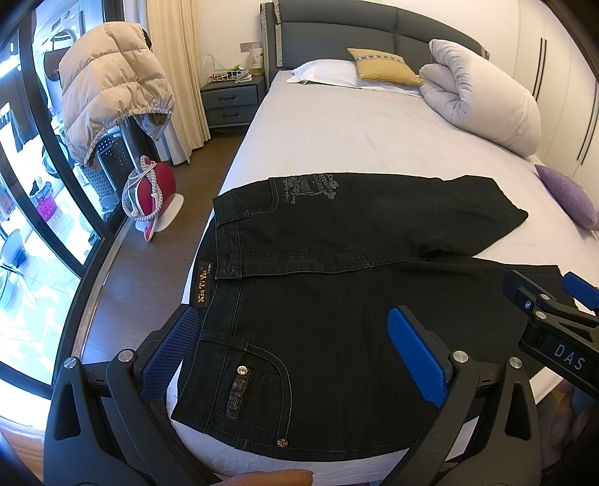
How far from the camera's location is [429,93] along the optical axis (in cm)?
101.8

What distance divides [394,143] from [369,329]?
55.4cm

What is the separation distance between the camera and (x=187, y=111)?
4.215ft

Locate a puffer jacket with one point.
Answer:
(112, 86)

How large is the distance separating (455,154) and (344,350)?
71.7cm

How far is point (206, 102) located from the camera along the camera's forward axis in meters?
1.421

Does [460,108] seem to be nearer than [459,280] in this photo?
No

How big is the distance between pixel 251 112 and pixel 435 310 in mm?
1696

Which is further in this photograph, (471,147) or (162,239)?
(162,239)

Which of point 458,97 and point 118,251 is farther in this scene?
point 118,251

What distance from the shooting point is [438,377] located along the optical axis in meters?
0.060

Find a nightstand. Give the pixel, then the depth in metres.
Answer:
[230, 98], 1.408 metres

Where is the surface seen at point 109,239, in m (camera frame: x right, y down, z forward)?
(-1.061, -0.016, 1.029)

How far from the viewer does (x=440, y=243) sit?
331 mm

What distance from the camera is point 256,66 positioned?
145.2 cm

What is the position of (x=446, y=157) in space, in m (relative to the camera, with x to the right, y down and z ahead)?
(0.467, -0.260, 0.565)

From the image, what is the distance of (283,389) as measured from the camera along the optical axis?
222 mm

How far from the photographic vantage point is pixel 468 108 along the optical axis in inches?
27.23

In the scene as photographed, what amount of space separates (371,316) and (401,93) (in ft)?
4.589
